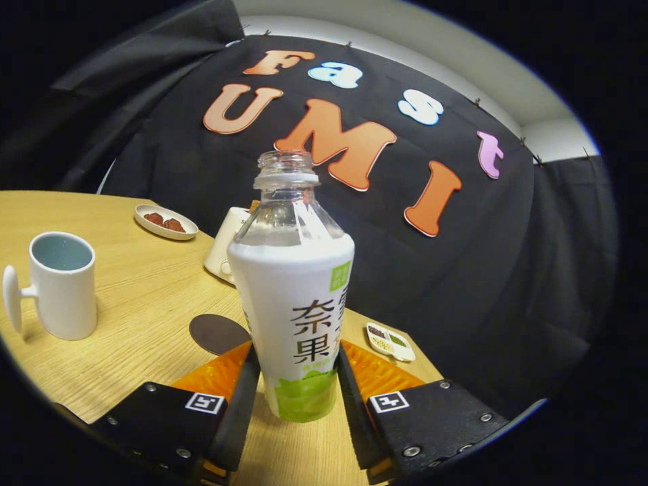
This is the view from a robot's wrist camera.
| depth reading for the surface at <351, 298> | 67.7 cm |
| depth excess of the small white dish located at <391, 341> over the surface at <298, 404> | 36.5 cm |
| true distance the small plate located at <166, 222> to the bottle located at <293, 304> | 51.7 cm |
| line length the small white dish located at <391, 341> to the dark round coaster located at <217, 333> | 40.2 cm |
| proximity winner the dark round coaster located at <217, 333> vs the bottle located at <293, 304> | the bottle |
